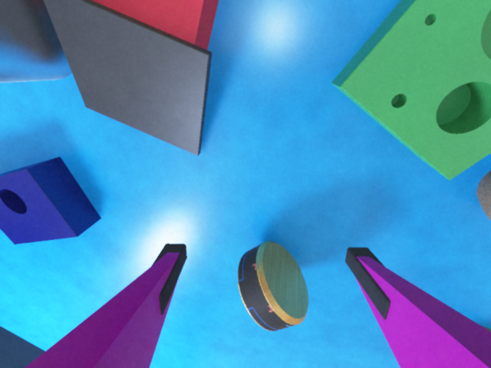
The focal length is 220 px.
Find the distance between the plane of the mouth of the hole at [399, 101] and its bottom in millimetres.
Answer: 12
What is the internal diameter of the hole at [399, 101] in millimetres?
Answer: 9
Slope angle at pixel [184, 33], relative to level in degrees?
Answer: 0
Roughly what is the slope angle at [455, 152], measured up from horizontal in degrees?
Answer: 0
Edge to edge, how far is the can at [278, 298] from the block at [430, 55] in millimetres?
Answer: 154
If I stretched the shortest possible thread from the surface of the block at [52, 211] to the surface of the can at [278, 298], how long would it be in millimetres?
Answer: 212
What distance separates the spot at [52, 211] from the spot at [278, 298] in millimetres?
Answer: 280
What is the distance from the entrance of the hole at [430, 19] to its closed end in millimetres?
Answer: 4
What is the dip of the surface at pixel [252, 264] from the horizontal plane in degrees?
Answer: 76
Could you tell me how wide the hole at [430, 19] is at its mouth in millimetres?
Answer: 5
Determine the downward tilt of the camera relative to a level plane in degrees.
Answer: 60
